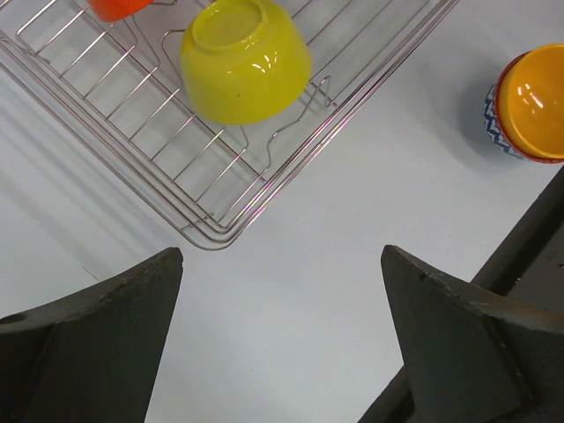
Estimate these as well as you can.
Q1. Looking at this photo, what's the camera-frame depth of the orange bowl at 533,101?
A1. 0.360m

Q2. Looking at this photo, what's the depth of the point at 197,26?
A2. 0.265m

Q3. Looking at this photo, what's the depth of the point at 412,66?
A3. 0.393m

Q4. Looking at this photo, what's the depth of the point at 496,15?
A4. 0.406m

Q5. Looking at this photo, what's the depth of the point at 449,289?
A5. 0.094m

